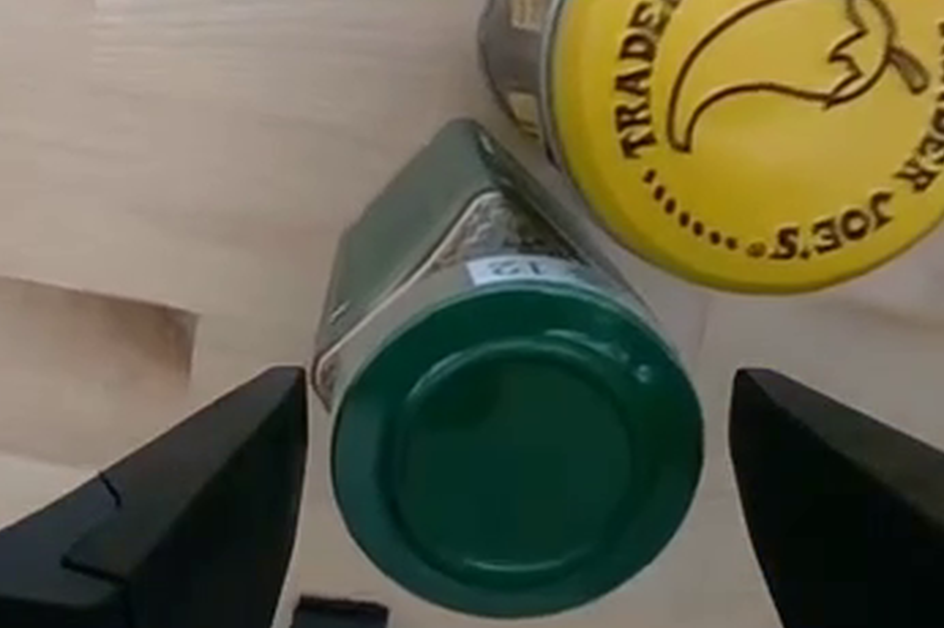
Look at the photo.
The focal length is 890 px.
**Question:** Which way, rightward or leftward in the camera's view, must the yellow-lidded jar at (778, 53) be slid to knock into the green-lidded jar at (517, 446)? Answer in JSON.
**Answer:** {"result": "leftward"}

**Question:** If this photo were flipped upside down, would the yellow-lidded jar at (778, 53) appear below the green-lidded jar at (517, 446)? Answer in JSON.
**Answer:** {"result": "yes"}

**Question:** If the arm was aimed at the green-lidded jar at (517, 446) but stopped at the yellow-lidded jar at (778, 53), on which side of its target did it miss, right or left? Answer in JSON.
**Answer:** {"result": "right"}

